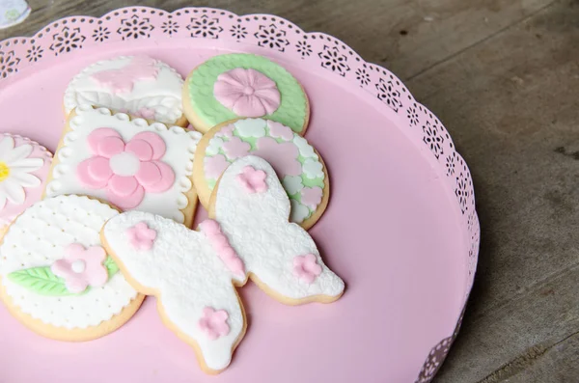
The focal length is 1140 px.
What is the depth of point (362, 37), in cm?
65.7
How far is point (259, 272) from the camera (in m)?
0.457
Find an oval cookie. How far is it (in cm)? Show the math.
Pixel: (271, 150)
Opposite edges: (201, 140), (329, 187)
Span in pixels = sqrt((329 - 201)^2 + (187 - 140)^2) = 136 px
Real span: about 5.9 cm
Depth = focal length * real span / span in pixels = 1140 * 5.9 / 136 = 49.5 cm
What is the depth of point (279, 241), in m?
0.464
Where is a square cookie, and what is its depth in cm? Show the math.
Pixel: (125, 163)
Opposite edges: (60, 146), (191, 180)
Span in pixels = sqrt((191 - 60)^2 + (180 - 146)^2) = 135 px
Real span: about 5.8 cm
Depth = focal length * real span / span in pixels = 1140 * 5.8 / 135 = 49.0 cm
